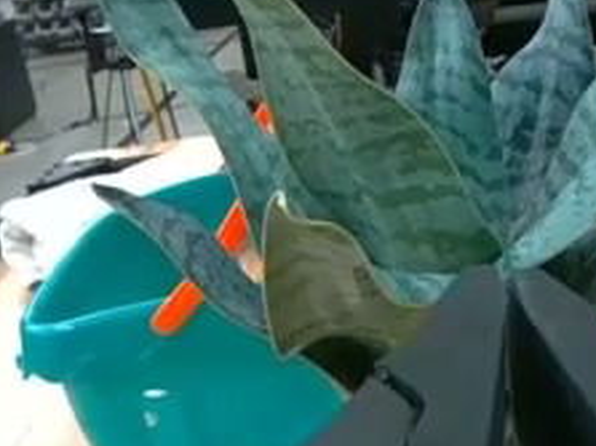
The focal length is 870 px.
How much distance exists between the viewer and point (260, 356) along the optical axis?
1.241 feet

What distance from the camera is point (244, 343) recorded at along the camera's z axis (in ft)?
1.235

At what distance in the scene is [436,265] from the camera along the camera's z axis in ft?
0.584

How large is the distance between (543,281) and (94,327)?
0.300 metres

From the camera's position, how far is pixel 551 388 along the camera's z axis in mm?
78

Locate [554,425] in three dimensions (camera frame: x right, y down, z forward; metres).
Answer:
(0.024, 0.019, 0.079)

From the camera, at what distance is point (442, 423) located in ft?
0.216

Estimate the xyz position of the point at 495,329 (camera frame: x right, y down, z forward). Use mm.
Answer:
(19, 10, 84)

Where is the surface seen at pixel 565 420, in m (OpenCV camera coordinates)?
(0.024, 0.017, 0.075)

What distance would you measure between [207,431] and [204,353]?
0.041 meters

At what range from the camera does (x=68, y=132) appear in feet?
13.574

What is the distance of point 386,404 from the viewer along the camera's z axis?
0.229 ft

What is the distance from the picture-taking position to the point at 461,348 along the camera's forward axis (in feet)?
0.260

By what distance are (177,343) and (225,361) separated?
21 millimetres

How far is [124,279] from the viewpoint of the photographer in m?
0.506
